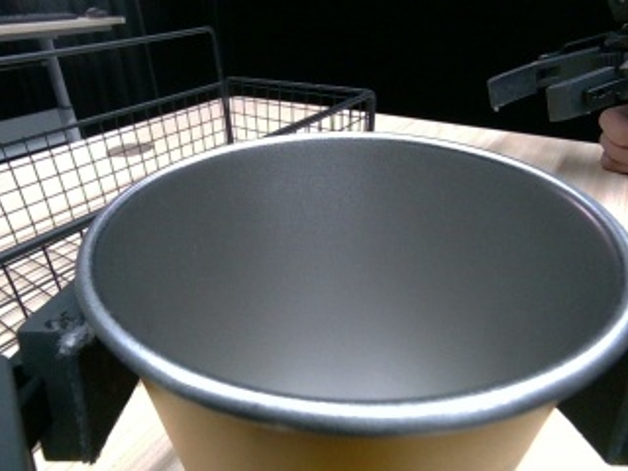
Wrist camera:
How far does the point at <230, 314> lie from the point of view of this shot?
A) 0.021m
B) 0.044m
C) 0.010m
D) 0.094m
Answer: D)
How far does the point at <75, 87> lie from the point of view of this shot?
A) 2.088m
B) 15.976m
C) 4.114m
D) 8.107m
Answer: A)
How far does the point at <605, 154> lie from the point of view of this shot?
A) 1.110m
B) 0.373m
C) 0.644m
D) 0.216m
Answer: B)
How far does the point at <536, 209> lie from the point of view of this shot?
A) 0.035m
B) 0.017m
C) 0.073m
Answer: C)
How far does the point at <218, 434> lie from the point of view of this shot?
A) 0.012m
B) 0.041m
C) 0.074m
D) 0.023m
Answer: B)
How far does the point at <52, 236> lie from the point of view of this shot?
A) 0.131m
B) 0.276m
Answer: A)
